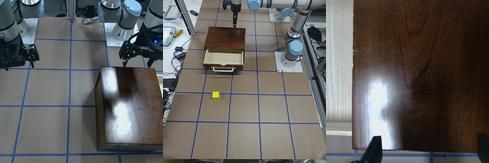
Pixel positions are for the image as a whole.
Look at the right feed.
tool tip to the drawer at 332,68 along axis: 307 millimetres.
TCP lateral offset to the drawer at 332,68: Left by 258 millimetres.
